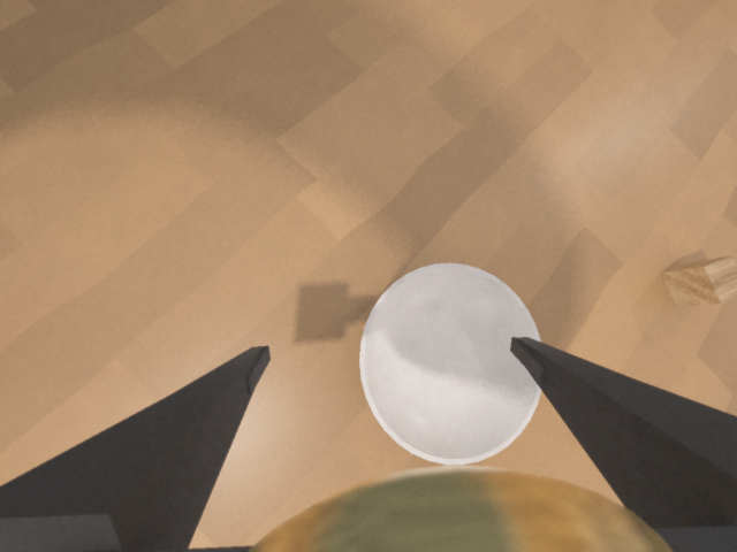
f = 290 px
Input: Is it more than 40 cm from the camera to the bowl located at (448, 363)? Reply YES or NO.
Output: NO
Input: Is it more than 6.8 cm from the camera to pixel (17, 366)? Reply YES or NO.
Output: YES
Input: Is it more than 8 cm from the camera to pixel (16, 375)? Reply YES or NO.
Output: YES
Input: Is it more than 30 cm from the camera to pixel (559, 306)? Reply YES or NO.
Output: NO
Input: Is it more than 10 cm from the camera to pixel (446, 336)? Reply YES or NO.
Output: YES
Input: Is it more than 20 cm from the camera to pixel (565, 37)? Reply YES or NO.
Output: YES
